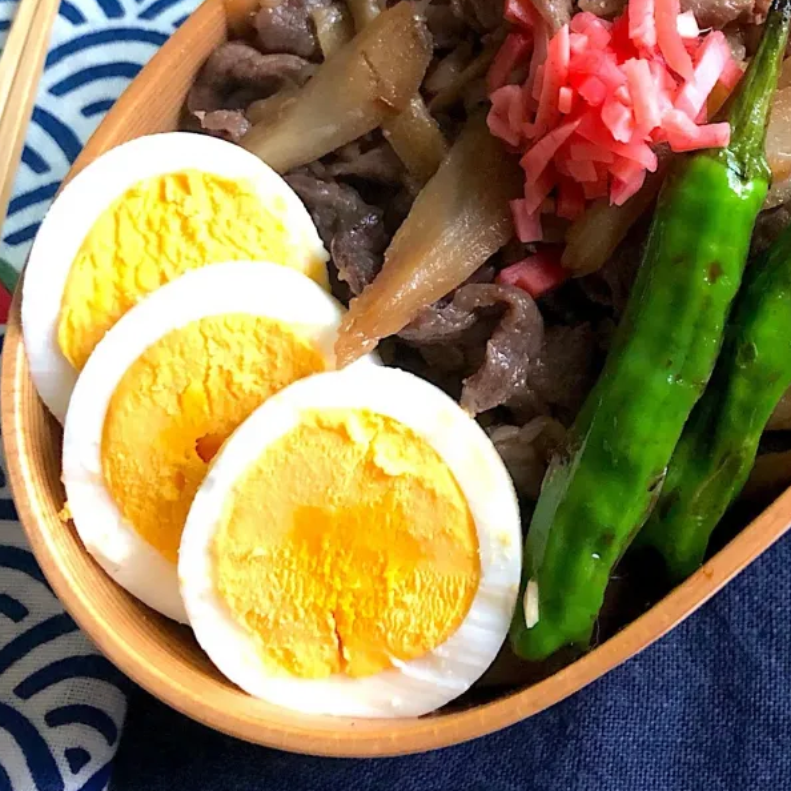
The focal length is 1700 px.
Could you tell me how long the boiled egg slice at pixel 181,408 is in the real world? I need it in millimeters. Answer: 42mm, roughly.
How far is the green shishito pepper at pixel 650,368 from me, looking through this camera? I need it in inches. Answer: 8.1in from the camera.
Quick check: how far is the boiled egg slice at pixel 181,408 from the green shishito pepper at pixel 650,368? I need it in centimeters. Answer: Roughly 5.9cm.
